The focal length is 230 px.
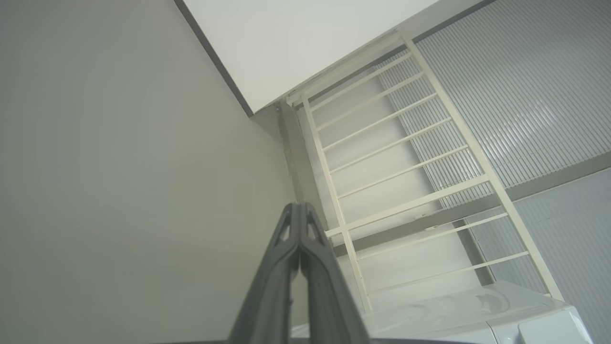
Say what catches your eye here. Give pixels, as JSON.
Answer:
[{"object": "pale wall", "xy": [120, 167]}, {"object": "ribbed grey panel", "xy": [515, 105]}]

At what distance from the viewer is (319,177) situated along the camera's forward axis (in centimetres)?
132.9

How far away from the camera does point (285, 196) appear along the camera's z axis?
48.49 inches

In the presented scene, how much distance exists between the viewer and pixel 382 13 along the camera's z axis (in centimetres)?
95.2
